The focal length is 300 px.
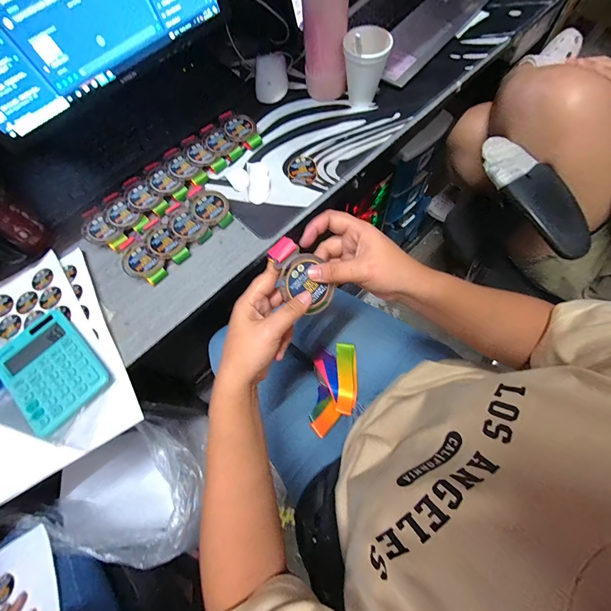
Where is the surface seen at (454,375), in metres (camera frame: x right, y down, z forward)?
(0.209, 0.098, 0.418)

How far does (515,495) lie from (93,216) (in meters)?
0.627

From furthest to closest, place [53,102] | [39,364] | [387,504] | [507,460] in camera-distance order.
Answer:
1. [53,102]
2. [39,364]
3. [387,504]
4. [507,460]

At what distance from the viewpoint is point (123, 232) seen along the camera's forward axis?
0.478 metres

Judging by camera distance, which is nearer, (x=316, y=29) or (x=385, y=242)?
(x=385, y=242)

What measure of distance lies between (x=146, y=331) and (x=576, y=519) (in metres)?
0.469

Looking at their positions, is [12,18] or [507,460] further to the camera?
[12,18]

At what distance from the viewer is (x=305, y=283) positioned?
0.316m

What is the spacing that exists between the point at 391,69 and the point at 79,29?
516mm

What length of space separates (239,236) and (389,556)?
426 millimetres

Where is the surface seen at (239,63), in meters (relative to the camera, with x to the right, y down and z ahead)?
(-0.138, -0.509, 0.625)

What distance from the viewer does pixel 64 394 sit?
378mm

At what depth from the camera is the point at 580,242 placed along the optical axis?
0.452 m

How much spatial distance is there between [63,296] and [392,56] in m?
0.724

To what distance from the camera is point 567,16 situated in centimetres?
137.2

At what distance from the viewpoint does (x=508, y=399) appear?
0.855ft

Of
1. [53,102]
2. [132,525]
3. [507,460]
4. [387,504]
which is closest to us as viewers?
[507,460]

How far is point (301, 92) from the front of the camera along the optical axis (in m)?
0.582

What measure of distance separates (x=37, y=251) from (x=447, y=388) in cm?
63.2

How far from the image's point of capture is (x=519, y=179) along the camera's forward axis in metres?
0.482

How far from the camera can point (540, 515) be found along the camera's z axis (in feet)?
0.611

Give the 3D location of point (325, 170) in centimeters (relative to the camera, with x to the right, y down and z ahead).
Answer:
(3.4, -22.9, 50.6)

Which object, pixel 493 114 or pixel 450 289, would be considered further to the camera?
pixel 493 114
